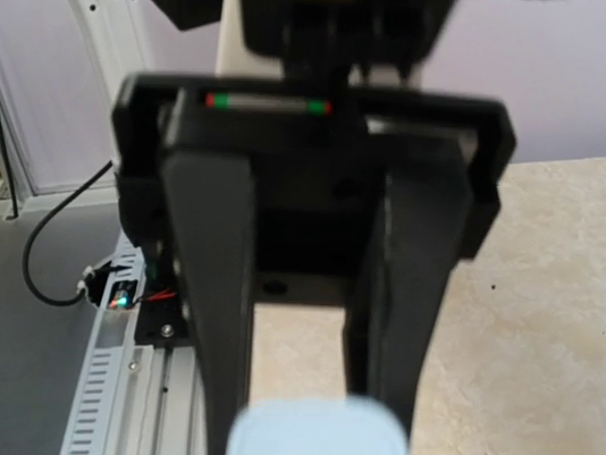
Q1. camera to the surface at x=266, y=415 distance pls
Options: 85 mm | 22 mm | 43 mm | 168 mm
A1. 85 mm

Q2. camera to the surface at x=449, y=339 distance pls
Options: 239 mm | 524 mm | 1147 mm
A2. 524 mm

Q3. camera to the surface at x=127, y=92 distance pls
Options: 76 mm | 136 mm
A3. 136 mm

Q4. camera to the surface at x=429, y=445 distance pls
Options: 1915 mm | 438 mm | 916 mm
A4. 438 mm

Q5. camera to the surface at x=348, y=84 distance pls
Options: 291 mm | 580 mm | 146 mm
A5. 146 mm

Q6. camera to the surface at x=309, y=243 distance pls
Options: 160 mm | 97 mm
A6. 160 mm

